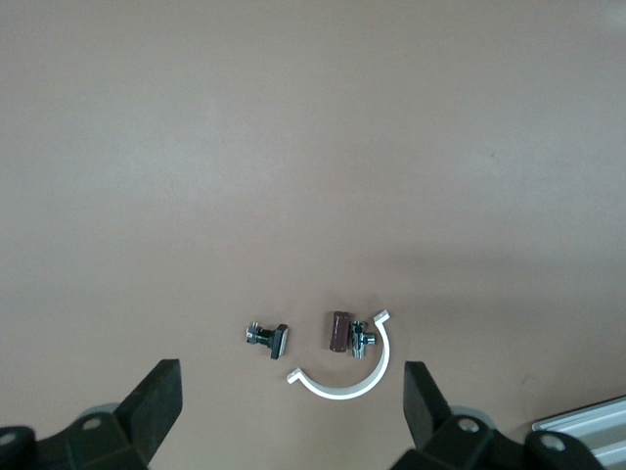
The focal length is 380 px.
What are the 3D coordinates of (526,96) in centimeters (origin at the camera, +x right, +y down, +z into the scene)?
(33.5, -22.7, 59.8)

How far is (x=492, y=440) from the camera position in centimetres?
10.0

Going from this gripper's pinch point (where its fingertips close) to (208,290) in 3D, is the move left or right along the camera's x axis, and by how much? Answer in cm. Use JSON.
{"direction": "left", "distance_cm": 16.7}

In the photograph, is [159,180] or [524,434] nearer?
[159,180]

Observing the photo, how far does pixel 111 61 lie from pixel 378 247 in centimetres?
51.5

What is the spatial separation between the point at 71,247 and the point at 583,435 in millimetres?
902

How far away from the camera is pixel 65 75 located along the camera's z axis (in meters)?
0.591

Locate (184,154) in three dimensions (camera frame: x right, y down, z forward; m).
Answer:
(-0.211, -0.136, 0.605)

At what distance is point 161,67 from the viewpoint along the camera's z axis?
0.591 m

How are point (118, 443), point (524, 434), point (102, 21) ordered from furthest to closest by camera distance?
point (524, 434) → point (102, 21) → point (118, 443)

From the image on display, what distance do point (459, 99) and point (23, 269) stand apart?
761 mm

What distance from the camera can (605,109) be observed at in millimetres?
601

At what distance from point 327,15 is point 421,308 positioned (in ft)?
1.614

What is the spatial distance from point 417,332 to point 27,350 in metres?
0.657

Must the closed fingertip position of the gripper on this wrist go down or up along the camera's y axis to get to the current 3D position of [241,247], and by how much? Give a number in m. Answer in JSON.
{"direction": "up", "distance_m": 0.049}

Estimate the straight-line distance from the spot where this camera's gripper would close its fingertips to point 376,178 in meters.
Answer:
0.485

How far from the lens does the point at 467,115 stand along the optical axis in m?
0.601

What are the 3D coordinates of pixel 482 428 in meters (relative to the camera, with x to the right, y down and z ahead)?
(0.045, 0.051, 0.102)

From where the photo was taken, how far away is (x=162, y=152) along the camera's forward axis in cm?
60.4

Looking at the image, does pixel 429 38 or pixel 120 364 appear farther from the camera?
pixel 120 364

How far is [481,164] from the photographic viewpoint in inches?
23.96

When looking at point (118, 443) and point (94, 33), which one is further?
point (94, 33)

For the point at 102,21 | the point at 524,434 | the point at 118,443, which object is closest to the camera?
the point at 118,443

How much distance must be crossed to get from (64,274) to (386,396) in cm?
57.8

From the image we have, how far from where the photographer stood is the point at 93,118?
0.598m

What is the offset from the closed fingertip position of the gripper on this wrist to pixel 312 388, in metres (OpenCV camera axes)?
(0.004, 0.182, 0.457)

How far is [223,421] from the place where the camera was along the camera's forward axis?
0.648m
